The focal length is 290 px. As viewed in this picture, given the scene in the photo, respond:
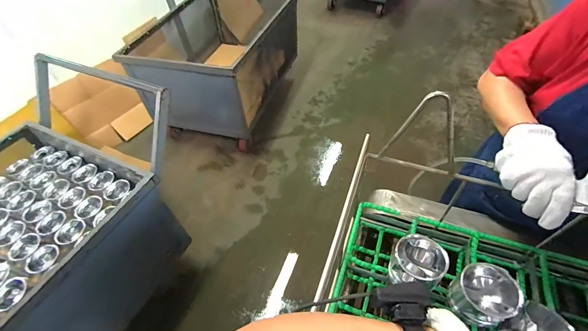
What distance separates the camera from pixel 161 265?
3.731 ft

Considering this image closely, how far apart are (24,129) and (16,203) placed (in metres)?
0.366

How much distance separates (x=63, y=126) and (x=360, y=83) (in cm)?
231.7

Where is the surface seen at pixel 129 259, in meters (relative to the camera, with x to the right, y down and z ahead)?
(-0.585, 0.334, 1.002)

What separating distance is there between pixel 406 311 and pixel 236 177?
1.515m

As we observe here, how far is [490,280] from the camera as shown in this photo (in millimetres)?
540

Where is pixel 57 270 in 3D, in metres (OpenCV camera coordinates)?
(-0.665, 0.296, 0.787)

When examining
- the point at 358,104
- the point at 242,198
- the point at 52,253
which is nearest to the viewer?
the point at 52,253

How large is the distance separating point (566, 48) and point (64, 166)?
158.6 cm

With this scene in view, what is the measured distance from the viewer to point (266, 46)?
5.529 feet

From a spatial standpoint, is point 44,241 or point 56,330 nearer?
point 56,330

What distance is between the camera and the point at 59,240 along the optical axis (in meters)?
0.940

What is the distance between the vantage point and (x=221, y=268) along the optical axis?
1.359 m

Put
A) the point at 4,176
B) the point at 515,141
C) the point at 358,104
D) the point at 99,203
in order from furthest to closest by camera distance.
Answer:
the point at 358,104, the point at 4,176, the point at 99,203, the point at 515,141

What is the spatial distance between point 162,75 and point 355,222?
1485 millimetres

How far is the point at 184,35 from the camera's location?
2373mm

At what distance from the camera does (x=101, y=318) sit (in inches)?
36.81

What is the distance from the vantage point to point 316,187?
1.726m

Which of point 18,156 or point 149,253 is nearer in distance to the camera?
point 149,253

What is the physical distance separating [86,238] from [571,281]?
1.275 meters

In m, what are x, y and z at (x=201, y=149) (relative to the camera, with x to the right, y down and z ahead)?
(-0.621, -0.110, 1.915)

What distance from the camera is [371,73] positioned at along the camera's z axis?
2646 mm

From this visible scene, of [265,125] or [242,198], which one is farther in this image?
[265,125]
